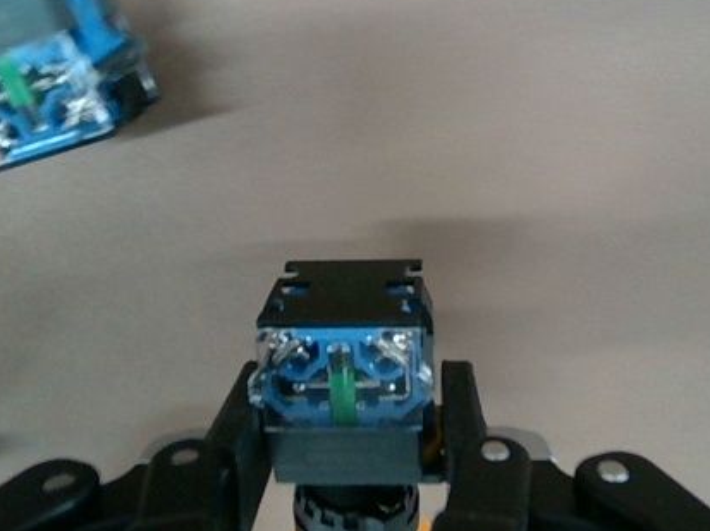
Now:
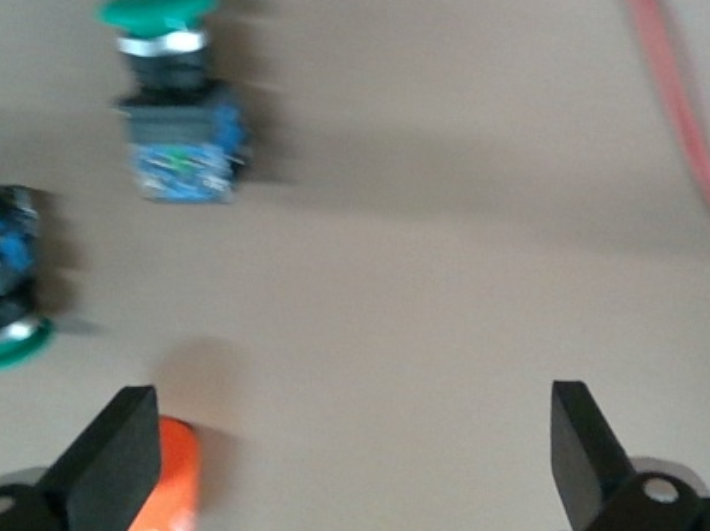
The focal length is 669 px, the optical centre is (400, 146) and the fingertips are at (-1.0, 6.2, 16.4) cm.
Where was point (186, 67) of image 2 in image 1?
out of view
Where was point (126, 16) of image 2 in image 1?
out of view
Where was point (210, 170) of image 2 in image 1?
[72, 86]
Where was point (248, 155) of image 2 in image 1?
[140, 71]
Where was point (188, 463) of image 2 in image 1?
out of view
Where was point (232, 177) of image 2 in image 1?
[116, 101]
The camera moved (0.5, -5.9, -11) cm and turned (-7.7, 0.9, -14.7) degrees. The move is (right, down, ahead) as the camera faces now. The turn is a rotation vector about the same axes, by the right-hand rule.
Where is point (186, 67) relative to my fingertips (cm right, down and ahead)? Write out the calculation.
In image 1: out of view, so can't triangulate
Depth by eye ≈ 23.5 cm
Right of the camera = (x − centre x) × depth / focal length = (186 − 400) × 23.5 / 669 = -7.5 cm
Down from the camera = (y − centre y) × depth / focal length = (67 − 146) × 23.5 / 669 = -2.8 cm
Offset = (right, down, depth) − fingertips = (-7.5, -2.8, 23.5) − (-1.0, 6.2, 16.4) = (-6.5, -9.0, 7.1) cm
Between the fingers? no
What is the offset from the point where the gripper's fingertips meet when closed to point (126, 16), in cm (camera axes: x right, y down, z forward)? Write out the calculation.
In image 1: out of view, so can't triangulate
Depth by eye ≈ 22.2 cm
Right of the camera = (x − centre x) × depth / focal length = (126 − 400) × 22.2 / 669 = -9.1 cm
Down from the camera = (y − centre y) × depth / focal length = (16 − 146) × 22.2 / 669 = -4.3 cm
Offset = (right, down, depth) − fingertips = (-9.1, -4.3, 22.2) − (-1.0, 6.2, 16.4) = (-8.1, -10.5, 5.8) cm
Between the fingers? no
